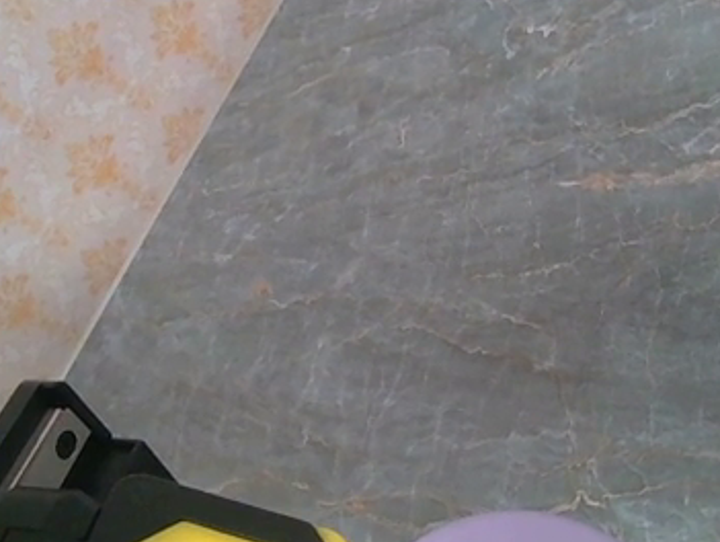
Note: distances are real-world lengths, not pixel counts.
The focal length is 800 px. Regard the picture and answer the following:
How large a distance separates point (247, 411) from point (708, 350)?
27.9cm

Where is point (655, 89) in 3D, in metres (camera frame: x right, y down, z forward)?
(0.155, -0.095, 0.416)

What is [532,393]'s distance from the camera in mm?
381

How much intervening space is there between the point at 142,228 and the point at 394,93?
322 mm

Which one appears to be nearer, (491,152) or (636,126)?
(636,126)

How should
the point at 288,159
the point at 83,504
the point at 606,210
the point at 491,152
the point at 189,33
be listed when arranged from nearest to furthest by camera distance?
the point at 83,504
the point at 606,210
the point at 491,152
the point at 288,159
the point at 189,33

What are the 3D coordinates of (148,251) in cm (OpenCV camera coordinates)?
(-17.1, -1.5, 66.0)

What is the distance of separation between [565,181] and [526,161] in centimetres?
3.2

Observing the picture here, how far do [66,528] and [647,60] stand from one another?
1.276 feet

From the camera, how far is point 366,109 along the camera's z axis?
56.2 cm

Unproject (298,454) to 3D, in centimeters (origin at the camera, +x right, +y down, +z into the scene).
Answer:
(-3.5, 10.5, 45.7)

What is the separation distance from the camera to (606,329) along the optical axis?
0.37 metres

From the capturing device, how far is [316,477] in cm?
44.2

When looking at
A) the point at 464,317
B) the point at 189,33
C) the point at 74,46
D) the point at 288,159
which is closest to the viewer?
the point at 464,317

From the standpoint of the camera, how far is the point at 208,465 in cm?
50.1

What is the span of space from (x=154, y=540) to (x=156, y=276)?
0.52 meters

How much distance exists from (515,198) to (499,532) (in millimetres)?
341

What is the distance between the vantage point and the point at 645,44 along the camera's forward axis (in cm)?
43.4

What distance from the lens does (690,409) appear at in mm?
331

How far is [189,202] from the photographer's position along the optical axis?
0.66 metres

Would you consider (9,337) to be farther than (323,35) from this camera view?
Yes

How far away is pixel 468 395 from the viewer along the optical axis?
1.321 ft

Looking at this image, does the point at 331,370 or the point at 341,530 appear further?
the point at 331,370
